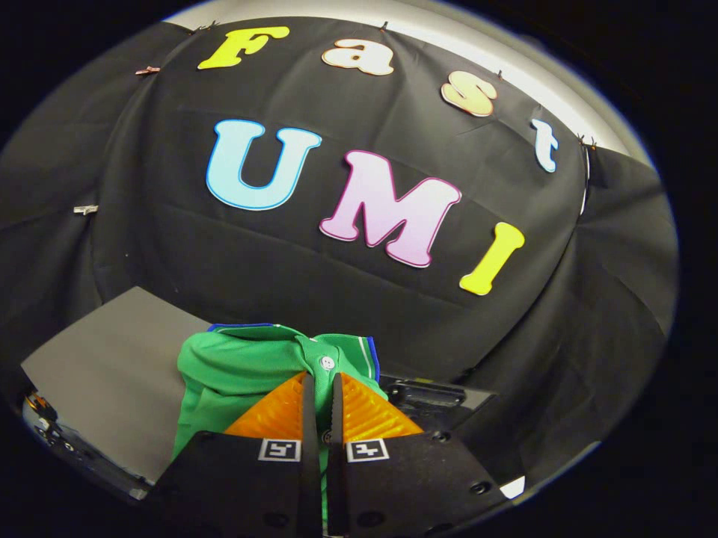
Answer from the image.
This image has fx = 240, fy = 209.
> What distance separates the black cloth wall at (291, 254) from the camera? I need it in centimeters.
Looks like 71.2 centimeters.
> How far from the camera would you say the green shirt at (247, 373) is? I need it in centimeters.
About 11.7 centimeters from the camera.
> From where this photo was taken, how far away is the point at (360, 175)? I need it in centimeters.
Around 64.9 centimeters.
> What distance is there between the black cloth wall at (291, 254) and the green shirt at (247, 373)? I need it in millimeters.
Straight line: 622 millimeters.
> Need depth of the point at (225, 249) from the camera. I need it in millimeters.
Approximately 689 millimeters.
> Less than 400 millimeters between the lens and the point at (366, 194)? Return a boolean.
False
